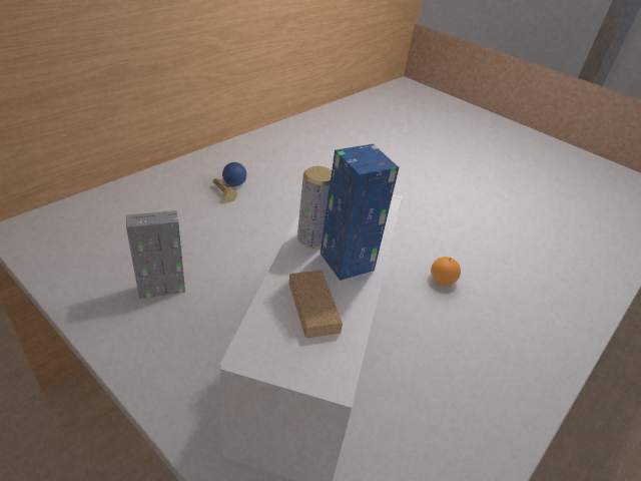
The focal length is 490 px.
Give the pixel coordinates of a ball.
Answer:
(234,173)

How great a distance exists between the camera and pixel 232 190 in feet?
4.21

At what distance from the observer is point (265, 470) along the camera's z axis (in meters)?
0.77

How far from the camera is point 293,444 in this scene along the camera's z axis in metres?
0.69

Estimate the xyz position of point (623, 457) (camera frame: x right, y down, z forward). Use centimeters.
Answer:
(95.6, 68.4, 154.3)

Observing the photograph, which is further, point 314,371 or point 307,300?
point 307,300

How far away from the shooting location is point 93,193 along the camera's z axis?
1266mm

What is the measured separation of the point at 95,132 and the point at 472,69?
1.43m

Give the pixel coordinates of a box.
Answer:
[156,253]

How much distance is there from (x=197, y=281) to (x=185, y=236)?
0.511ft

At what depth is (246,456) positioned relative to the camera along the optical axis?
2.470 feet

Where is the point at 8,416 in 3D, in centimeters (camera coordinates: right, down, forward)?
(-91.5, 51.6, 143.4)

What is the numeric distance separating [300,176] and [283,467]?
0.87m

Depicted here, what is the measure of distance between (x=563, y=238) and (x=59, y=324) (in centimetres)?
124.0

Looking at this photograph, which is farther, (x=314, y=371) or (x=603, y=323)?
(x=603, y=323)

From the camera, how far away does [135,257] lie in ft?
3.08

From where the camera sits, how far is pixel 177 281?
100.9 centimetres

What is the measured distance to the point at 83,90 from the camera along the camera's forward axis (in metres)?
1.14

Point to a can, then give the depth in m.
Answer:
(313,205), 0.773 m

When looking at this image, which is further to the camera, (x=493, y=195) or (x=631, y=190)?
(x=631, y=190)
